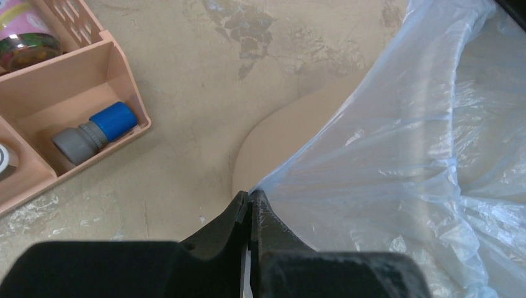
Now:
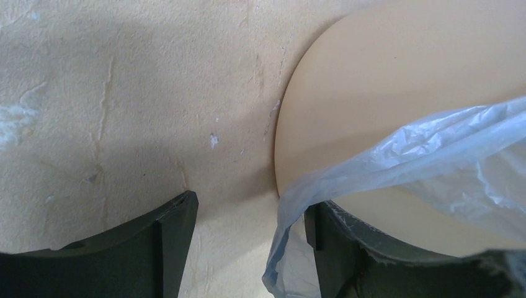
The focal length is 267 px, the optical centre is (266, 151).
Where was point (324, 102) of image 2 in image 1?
[259, 176]
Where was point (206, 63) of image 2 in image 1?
[186, 184]
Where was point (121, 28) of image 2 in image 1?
[144, 189]
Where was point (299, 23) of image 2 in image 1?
[234, 137]
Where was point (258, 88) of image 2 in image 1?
[219, 182]
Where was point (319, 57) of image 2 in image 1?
[250, 152]
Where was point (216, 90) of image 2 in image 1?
[195, 194]
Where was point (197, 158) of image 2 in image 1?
[195, 231]
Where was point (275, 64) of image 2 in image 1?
[226, 166]
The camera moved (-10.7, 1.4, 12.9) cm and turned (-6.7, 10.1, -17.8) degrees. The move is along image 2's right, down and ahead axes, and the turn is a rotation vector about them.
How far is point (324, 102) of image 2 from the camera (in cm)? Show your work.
In image 1: (259, 176)
Lens distortion: small
With the camera's turn undone = (259, 176) rotated by (6.7, -10.1, 17.8) degrees = (209, 135)
Parallax in x = 209 − 324 = -115 px
Pixels from centre = 209 − 266 = -57 px
Depth = (focal length × move right − pixels from centre × move ahead) ÷ parallax = (267 × (-10.7) − (-57) × 12.9) ÷ (-115) = (-2856.9 − (-735.3)) ÷ (-115) = -2121.6 ÷ (-115) = 18.4 cm
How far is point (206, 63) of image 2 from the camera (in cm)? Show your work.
In image 1: (186, 184)
Lens distortion: small
With the camera's turn undone = (186, 184) rotated by (6.7, -10.1, 17.8) degrees = (130, 119)
Parallax in x = 130 − 206 = -76 px
Pixels from centre = 130 − 266 = -136 px
Depth = (focal length × move right − pixels from centre × move ahead) ÷ parallax = (267 × (-10.7) − (-136) × 12.9) ÷ (-76) = (-2856.9 − (-1754.4)) ÷ (-76) = -1102.5 ÷ (-76) = 14.5 cm
